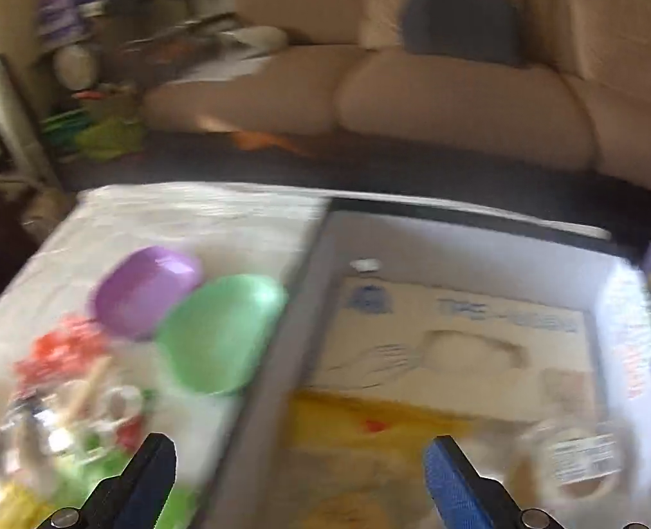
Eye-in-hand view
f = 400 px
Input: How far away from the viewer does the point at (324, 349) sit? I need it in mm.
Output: Roughly 336 mm.
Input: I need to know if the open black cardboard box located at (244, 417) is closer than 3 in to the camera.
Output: no
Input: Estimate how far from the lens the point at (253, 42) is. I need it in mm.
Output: I'd estimate 1153 mm.
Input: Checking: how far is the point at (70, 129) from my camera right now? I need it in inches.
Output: Depth: 53.0 in.
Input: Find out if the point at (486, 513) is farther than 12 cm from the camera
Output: no
